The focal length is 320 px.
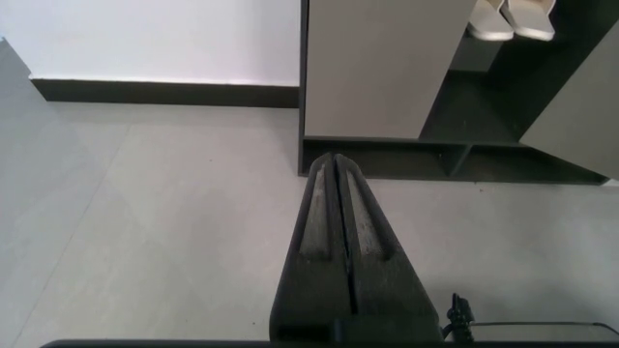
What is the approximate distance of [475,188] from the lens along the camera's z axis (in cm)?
62.2

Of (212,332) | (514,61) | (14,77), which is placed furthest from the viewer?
(14,77)

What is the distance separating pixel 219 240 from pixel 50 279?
0.242m

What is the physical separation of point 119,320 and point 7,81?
680 mm

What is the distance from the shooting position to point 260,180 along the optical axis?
59.5 centimetres

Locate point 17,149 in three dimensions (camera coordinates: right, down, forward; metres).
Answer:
(-0.570, -0.057, 0.602)

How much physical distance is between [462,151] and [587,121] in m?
0.174

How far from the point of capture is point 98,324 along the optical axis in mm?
421

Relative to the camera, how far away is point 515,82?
0.560 meters

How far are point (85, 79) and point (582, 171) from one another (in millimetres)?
1068

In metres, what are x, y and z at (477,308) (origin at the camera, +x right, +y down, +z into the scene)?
(0.249, 0.196, 0.472)

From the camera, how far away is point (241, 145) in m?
0.647

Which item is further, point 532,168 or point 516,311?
point 532,168

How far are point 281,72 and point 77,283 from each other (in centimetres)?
51.5

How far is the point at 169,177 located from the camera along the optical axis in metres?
0.584

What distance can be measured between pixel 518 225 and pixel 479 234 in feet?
0.281

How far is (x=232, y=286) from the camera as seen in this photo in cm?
46.6

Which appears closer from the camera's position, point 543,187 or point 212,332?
point 212,332

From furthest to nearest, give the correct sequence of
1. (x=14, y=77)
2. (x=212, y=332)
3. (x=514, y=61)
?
(x=14, y=77)
(x=514, y=61)
(x=212, y=332)

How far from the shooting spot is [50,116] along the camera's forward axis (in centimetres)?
66.2

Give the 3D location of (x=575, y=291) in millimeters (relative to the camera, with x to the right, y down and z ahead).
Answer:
(421, 180, 500)

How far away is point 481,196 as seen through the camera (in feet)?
1.994

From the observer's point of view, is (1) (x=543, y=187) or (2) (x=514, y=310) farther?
(1) (x=543, y=187)
